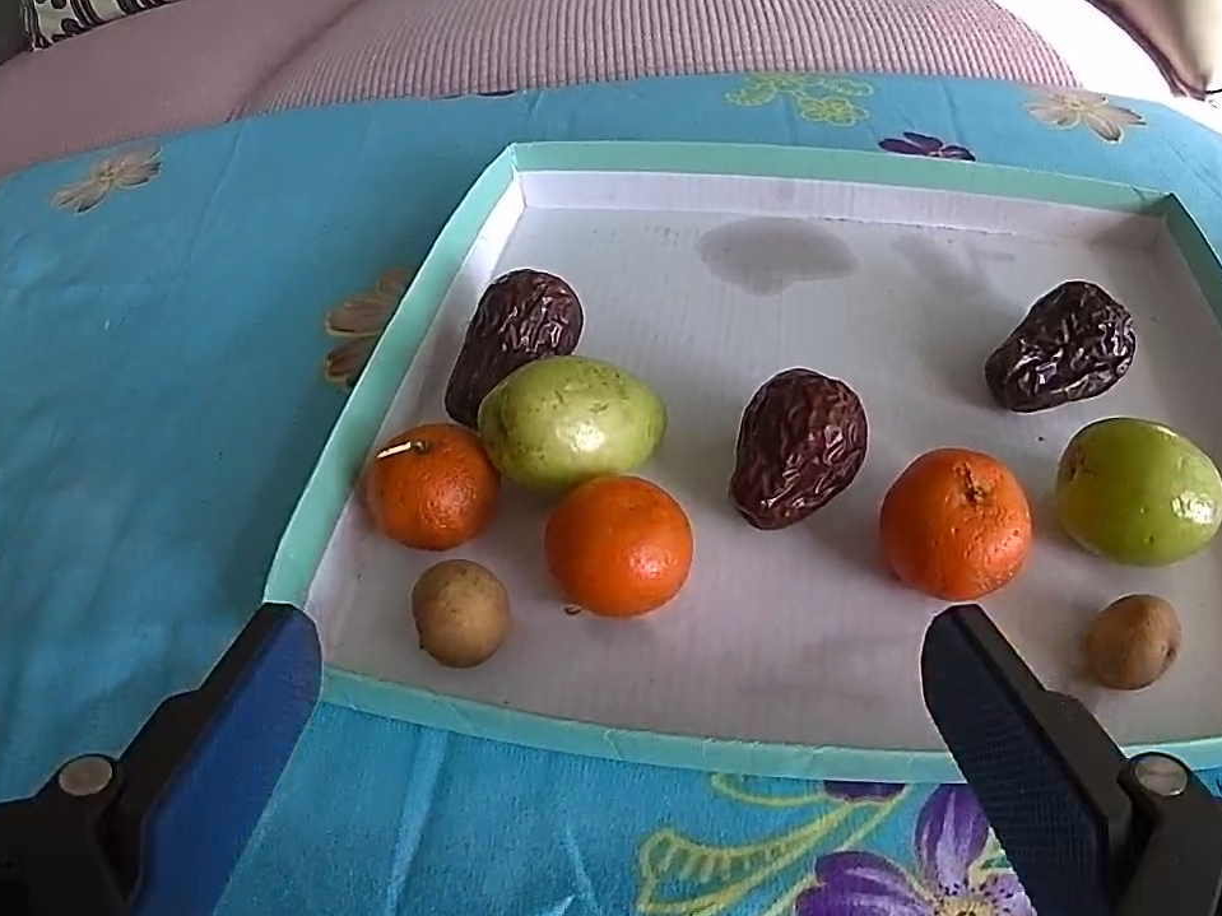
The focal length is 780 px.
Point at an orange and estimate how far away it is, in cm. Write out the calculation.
Position in the image: (616, 540)
Endpoints: (544, 547), (692, 547)
Span in the image = 692 - 544 = 148 px
True span ≈ 3.5 cm
Depth = focal length × true span / span in the image = 780 × 3.5 / 148 = 18.4 cm
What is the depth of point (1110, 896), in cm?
5.2
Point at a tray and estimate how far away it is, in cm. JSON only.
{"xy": [715, 270], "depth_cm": 29.0}
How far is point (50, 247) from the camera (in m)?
0.372
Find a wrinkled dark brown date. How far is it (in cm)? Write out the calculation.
Position in the image: (799, 454)
Endpoints: (785, 526), (816, 372)
Span in the image = √((816 - 785)² + (526 - 372)²) = 157 px
True span ≈ 4.2 cm
Depth = focal length × true span / span in the image = 780 × 4.2 / 157 = 20.9 cm
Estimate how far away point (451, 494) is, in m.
0.198
